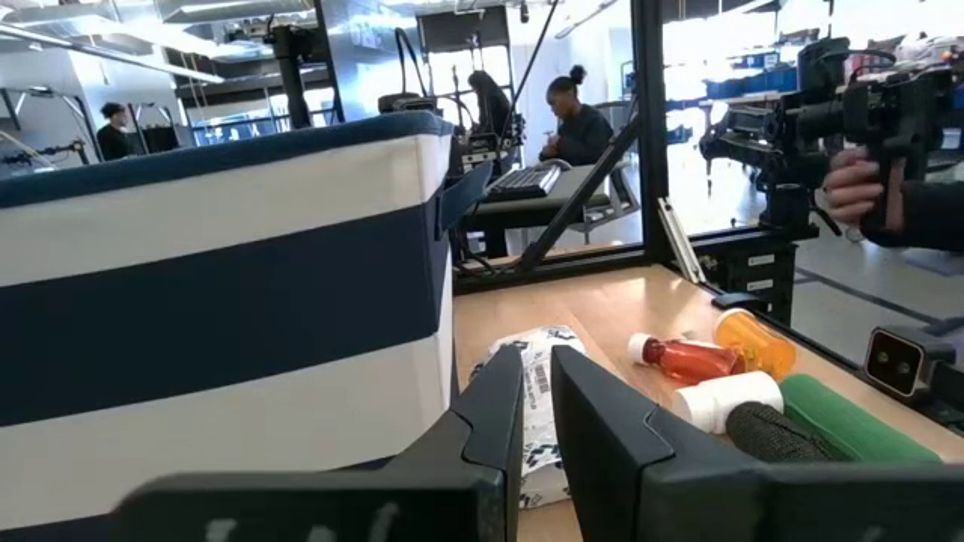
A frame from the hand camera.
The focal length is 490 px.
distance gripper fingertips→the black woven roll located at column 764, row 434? The Euclidean distance from the gripper fingertips to the black woven roll located at column 764, row 434 is 285 mm.
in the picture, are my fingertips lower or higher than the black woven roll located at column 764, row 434 The fingertips are higher in the picture.
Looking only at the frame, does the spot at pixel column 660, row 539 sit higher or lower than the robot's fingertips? The spot at pixel column 660, row 539 is lower in the frame.
